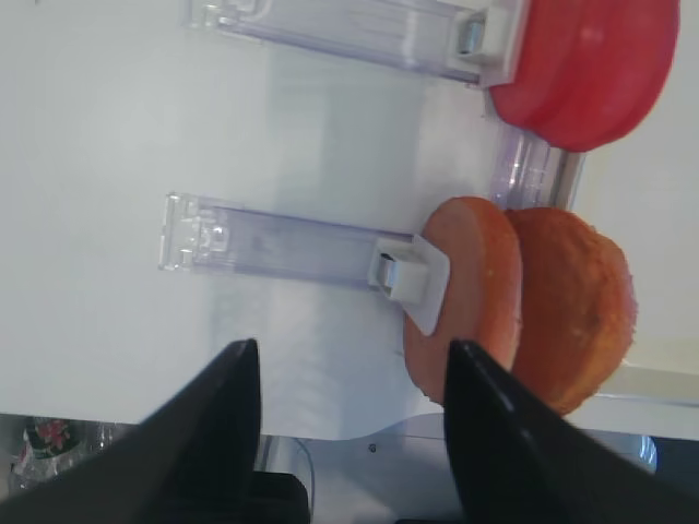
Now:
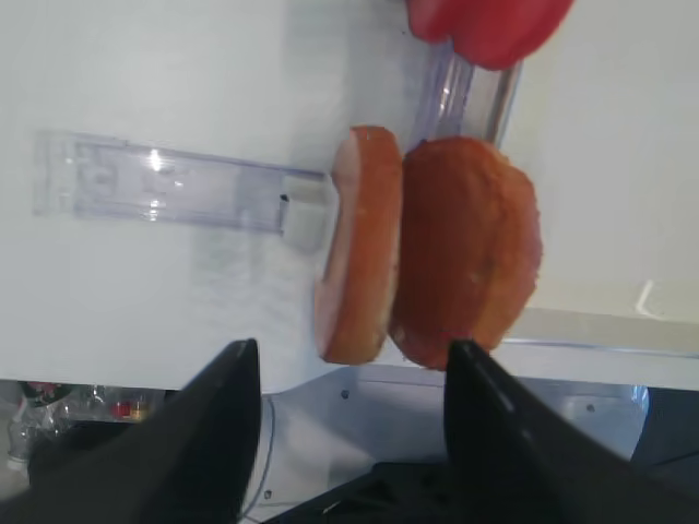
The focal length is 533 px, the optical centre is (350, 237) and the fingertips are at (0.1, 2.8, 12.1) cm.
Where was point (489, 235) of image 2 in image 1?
[592, 295]
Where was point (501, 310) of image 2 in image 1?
[605, 362]
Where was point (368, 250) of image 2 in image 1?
[498, 306]
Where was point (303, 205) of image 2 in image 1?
[407, 264]
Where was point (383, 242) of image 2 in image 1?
[510, 299]
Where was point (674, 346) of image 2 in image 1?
out of view
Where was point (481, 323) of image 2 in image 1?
[586, 374]
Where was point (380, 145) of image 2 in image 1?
[493, 215]
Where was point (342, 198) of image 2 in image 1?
[451, 259]
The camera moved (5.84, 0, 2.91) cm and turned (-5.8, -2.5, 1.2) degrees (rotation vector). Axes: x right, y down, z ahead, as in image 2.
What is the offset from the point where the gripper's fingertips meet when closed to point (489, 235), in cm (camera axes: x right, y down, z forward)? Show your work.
Match in image 1: (592, 295)
Lens distortion: small
Corrected for the turn = (592, 295) rotated by (5.8, 2.5, -1.2) degrees = (620, 236)
Shift in x = 620 - 489 = 131 px
Pixels from centre = 620 - 350 = 270 px
Depth = (focal length * move right - pixels from centre * move ahead) / shift = (533 * 5.84 - 270 * 2.91) / 131 = (3112.72 - 785.7) / 131 = 2327.02 / 131 = 17.8 cm
Right of the camera = (x - centre x) * depth / focal length = (489 - 350) * 17.8 / 533 = 4.6 cm
Down from the camera = (y - centre y) * depth / focal length = (235 - 237) * 17.8 / 533 = -0.1 cm
From the fingertips = (right, down, depth) - fingertips = (4.6, -0.1, 17.8) - (0.1, 2.8, 12.1) = (4.5, -2.9, 5.7) cm
Would the fingertips close on that exact spot? no
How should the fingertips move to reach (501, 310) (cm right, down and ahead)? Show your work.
Match in image 1: (605, 362)
Lens distortion: small
Corrected for the turn = (605, 362) rotated by (5.8, 2.5, -1.2) degrees = (631, 303)
Shift in x = 631 - 501 = 130 px
Pixels from centre = 631 - 350 = 281 px
Depth = (focal length * move right - pixels from centre * move ahead) / shift = (533 * 5.84 - 281 * 2.91) / 130 = (3112.72 - 817.71) / 130 = 2295.01 / 130 = 17.7 cm
Right of the camera = (x - centre x) * depth / focal length = (501 - 350) * 17.7 / 533 = 5.0 cm
Down from the camera = (y - centre y) * depth / focal length = (310 - 237) * 17.7 / 533 = 2.4 cm
From the fingertips = (right, down, depth) - fingertips = (5.0, 2.4, 17.7) - (0.1, 2.8, 12.1) = (4.9, -0.4, 5.6) cm
Would the fingertips close on that exact spot? no
